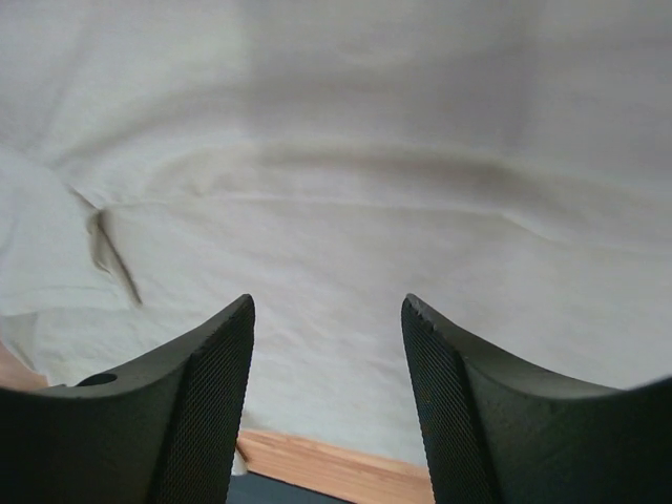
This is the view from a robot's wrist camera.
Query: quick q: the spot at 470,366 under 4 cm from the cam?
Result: no
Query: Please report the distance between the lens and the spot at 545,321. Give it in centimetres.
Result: 20.8 cm
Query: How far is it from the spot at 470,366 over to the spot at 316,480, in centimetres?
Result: 34.8 cm
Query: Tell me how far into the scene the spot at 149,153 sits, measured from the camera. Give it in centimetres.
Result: 23.0 cm
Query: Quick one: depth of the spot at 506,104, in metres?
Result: 0.161 m
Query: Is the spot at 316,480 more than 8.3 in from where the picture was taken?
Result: yes
